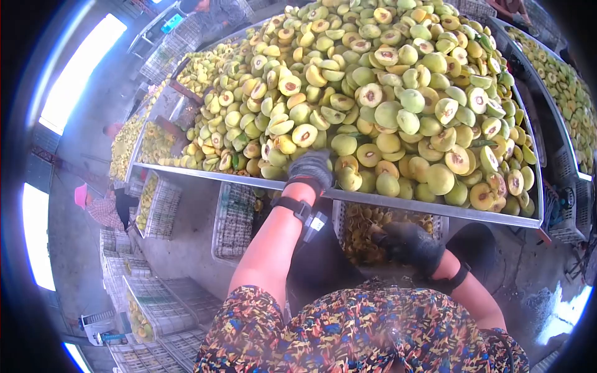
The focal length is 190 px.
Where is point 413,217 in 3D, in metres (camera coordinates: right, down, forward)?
(0.337, 0.087, 0.601)

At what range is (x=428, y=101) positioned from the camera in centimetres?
31.9

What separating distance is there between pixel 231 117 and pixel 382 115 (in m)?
0.45

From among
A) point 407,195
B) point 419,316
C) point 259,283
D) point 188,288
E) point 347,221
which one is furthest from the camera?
point 188,288

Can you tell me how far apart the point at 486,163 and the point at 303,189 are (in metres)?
0.40

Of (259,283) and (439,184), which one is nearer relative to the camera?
(259,283)

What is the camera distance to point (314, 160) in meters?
0.40

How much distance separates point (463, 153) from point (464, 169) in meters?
0.03

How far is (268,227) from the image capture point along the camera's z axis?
13.14 inches

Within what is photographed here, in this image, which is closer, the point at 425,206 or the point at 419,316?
the point at 419,316

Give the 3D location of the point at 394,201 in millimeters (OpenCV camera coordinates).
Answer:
(162, 19, 377)

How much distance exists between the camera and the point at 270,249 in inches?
12.00

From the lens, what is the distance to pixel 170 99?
1.982ft

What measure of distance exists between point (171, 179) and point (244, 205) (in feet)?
2.72

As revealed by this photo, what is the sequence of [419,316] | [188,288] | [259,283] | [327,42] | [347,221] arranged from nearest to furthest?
[419,316]
[259,283]
[327,42]
[347,221]
[188,288]

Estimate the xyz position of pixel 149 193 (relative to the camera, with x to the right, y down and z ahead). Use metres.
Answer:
(-1.328, 0.010, 1.101)

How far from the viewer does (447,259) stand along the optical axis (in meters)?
0.25

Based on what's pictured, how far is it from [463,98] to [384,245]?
1.155ft

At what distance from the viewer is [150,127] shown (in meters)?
0.88

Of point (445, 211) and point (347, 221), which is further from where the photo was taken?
point (347, 221)

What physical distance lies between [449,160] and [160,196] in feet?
5.35

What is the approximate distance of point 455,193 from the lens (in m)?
0.34

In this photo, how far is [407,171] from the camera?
1.350 feet
